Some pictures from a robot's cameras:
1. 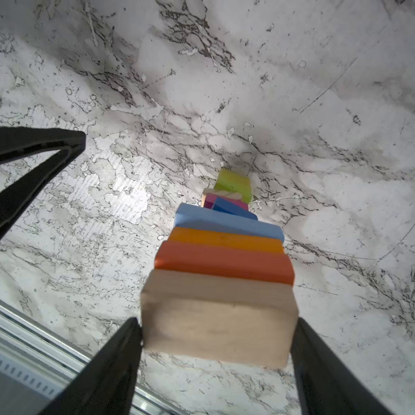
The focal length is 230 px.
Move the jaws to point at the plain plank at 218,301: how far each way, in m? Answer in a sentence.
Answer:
That's 0.001m right and 0.018m up.
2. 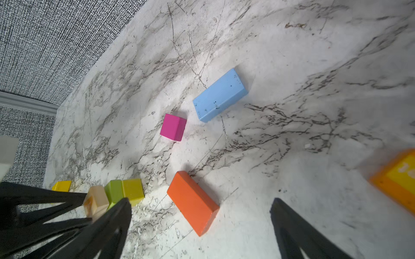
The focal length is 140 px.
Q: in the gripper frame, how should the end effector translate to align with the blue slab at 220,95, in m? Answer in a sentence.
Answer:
I'd say 0.022m right and 0.043m up.
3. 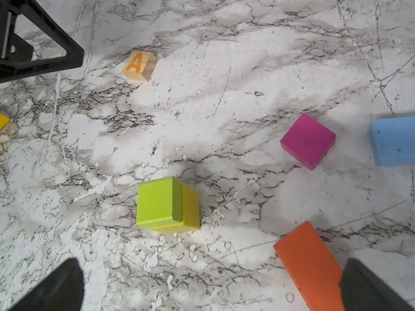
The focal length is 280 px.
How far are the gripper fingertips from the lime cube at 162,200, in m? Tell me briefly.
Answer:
Close to 0.111m.
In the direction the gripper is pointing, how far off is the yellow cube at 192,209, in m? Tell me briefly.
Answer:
Around 0.105m forward.
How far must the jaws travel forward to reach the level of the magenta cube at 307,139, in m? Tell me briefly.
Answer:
0.120m or so.
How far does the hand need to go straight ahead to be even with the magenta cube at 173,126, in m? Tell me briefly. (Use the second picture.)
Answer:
0.108m in the pointing direction.
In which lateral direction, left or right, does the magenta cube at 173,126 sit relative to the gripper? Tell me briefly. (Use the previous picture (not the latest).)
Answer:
The magenta cube at 173,126? left.
